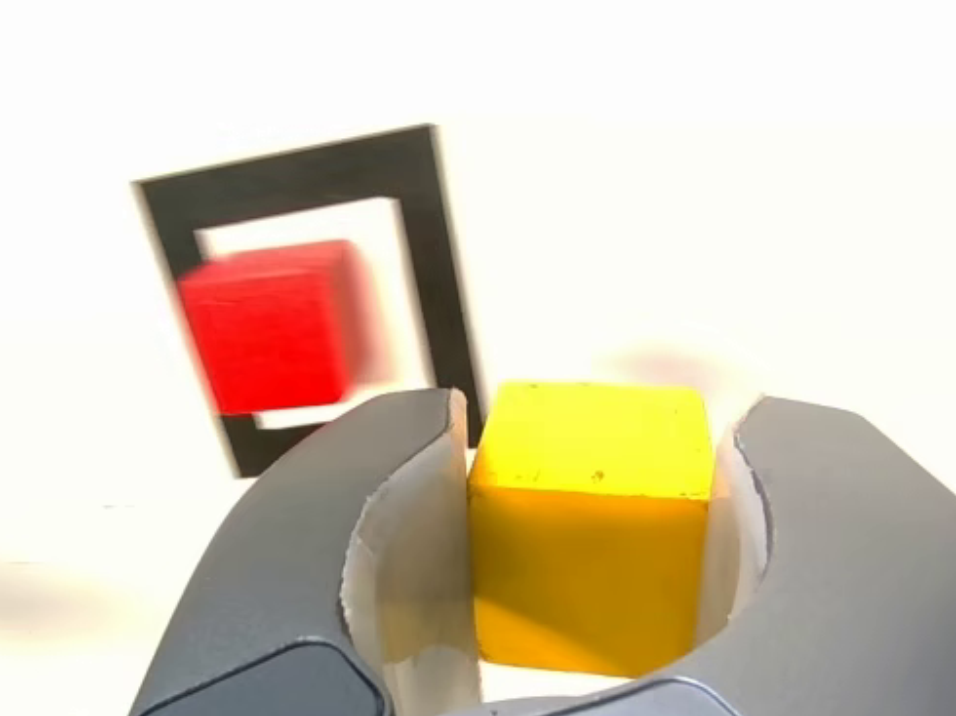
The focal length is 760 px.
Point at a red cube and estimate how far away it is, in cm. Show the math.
Location: (274, 317)
Opposite edges: (266, 251), (285, 408)
Apparent size = sqrt((285 - 266)^2 + (408 - 251)^2) = 158 px
Real size ≈ 4.8 cm
Depth = focal length * real size / apparent size = 760 * 4.8 / 158 = 23.1 cm
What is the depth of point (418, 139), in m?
0.23
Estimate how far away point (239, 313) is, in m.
0.21
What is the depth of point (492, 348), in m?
0.25
